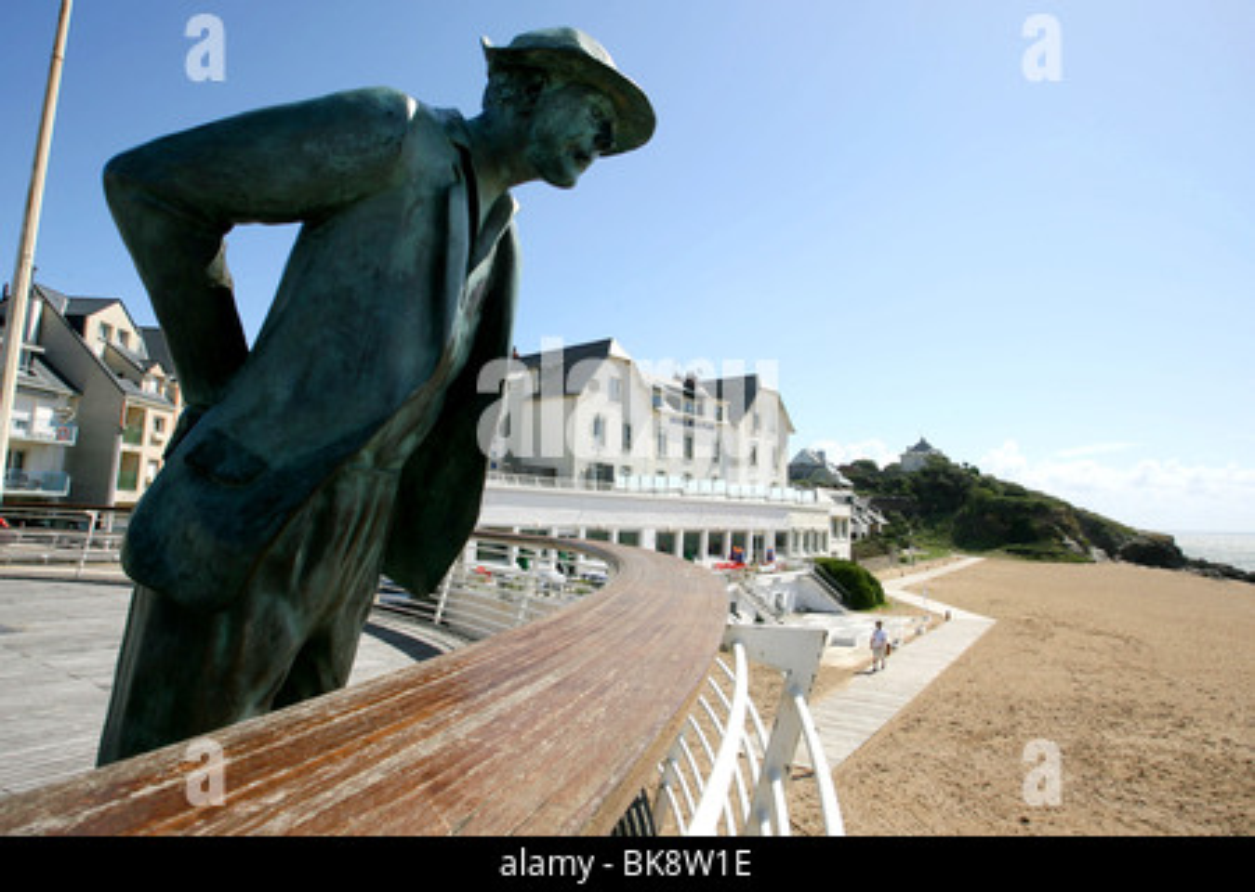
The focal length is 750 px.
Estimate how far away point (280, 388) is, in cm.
115.1
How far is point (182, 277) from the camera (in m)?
1.19
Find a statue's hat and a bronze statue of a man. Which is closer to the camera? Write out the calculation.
Statue's hat: pixel (581, 71), depth ≈ 132.9 cm
Bronze statue of a man: pixel (327, 369), depth ≈ 116.7 cm
Comparison: 116.7 < 132.9
Answer: bronze statue of a man
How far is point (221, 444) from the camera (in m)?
1.11
